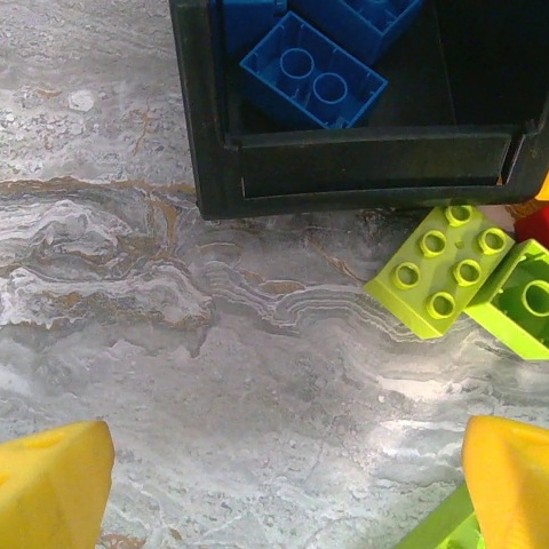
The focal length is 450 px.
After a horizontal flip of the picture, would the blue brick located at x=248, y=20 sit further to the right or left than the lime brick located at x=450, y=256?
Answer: Right.
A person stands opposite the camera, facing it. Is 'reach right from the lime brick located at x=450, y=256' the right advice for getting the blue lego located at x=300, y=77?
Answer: Yes.
